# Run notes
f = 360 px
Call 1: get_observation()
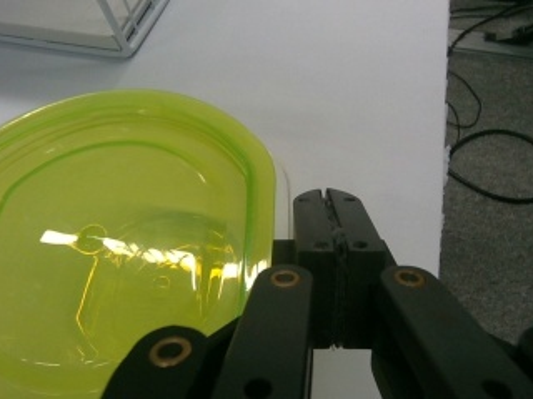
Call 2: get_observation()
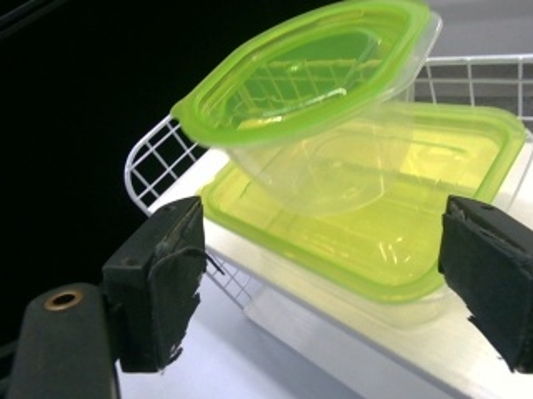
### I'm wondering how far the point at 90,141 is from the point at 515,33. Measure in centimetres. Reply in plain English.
A string stretched from the point at 515,33 to the point at 90,141 would measure 167.9 cm.

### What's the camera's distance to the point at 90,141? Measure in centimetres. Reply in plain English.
Measured from the camera, the point at 90,141 is 110.1 cm away.

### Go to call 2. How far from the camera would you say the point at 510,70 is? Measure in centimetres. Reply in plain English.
From where the picture was taken, the point at 510,70 is about 148.2 cm away.

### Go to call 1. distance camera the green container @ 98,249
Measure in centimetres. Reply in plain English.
From the look of it, the green container @ 98,249 is 16.2 cm from the camera.

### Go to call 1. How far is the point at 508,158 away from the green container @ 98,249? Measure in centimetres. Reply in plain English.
Taking depth into account, the point at 508,158 and the green container @ 98,249 are 101.1 cm apart.

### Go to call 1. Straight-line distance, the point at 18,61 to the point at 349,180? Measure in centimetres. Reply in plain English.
distance from the point at 18,61 to the point at 349,180 is roughly 21.3 cm

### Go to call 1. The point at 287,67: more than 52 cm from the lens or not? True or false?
false

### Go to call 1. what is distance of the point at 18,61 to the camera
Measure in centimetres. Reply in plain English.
The distance between the lens and the point at 18,61 is 23.2 cm.

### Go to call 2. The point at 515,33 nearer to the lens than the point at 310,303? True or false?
false

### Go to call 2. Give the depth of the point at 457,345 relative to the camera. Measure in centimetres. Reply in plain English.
The point at 457,345 sits 14.6 cm from the camera.

